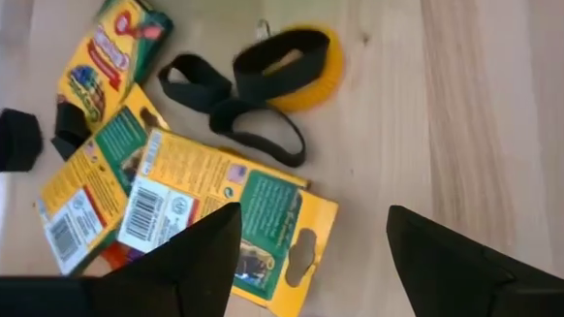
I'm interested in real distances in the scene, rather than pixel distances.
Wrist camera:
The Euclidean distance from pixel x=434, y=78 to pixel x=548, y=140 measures 2.6 inches.
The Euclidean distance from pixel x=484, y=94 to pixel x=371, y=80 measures 2.5 inches.
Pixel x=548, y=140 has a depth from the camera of 6.4 inches.
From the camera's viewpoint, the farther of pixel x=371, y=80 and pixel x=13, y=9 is pixel x=13, y=9.
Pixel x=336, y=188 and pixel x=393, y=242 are 3.6 inches apart.
